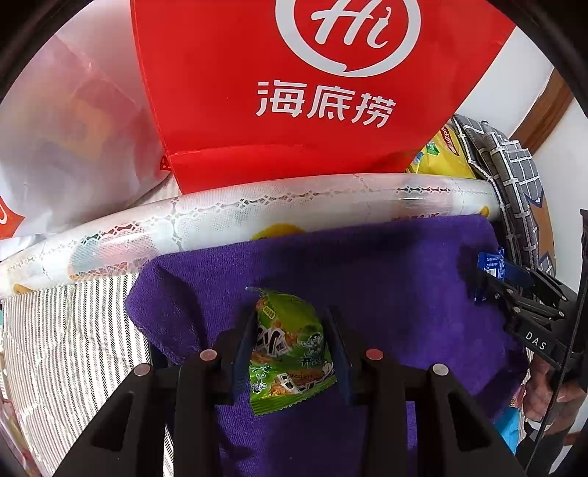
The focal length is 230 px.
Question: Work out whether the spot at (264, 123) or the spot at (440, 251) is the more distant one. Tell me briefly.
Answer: The spot at (440, 251) is more distant.

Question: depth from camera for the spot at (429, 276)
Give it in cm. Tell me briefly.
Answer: It's 17.6cm away.

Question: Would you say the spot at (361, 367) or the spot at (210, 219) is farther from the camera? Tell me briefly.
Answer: The spot at (210, 219), it's more distant.

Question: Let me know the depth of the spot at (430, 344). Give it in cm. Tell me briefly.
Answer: Somewhere near 15.2cm.

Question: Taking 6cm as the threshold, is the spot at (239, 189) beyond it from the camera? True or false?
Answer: true

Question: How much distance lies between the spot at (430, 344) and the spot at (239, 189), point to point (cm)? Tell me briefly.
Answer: Straight line: 18.9cm.

